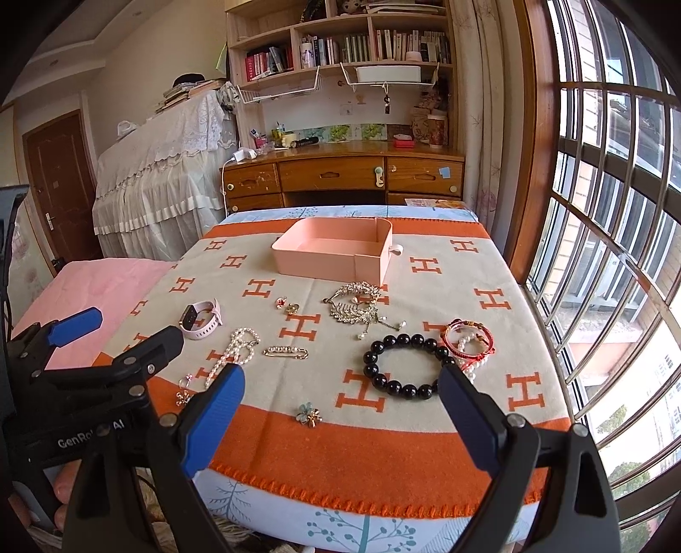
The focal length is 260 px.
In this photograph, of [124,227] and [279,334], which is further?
[124,227]

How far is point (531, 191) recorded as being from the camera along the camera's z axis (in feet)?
2.139

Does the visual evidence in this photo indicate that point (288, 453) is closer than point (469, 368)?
Yes

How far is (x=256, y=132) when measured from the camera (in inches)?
51.25

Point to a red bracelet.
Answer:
[468, 342]

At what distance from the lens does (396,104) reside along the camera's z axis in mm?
1201

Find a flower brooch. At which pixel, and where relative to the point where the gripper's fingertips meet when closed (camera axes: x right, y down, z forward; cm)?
(310,415), offset (-3.0, 7.8, 9.4)

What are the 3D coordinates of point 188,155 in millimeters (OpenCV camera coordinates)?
(-848, -764, 1111)

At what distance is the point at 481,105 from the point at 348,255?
936mm

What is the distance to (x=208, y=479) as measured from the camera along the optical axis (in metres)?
0.170

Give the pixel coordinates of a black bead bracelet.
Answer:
(404, 368)

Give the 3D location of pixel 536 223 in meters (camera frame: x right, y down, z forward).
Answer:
(0.693, -0.250, 0.710)

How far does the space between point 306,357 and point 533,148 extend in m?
0.890

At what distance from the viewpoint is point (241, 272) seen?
433 mm

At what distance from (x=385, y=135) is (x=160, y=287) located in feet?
4.774

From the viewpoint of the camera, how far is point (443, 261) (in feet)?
1.329

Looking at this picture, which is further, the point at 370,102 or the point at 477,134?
the point at 370,102

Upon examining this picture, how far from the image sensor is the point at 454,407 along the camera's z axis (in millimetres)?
91

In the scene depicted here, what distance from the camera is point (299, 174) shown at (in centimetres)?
109.8

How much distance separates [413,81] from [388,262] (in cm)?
108.6
